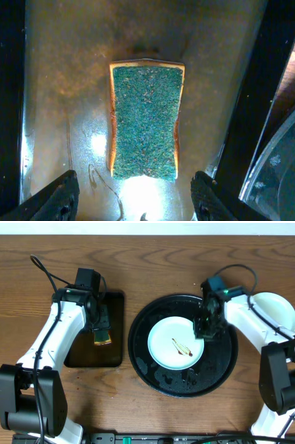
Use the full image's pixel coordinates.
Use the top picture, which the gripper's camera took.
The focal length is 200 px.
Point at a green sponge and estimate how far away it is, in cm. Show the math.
Location: (145, 121)
Edges: (142, 175), (147, 59)
Apparent size = √((147 − 142)² + (175 − 59)²) = 116 px
Actual size ≈ 8.4 cm
Distance = focal length × actual size / apparent size = 200 × 8.4 / 116 = 14.5 cm
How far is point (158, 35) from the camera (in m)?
0.154
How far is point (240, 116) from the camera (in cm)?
15.8
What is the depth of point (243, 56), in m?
0.156
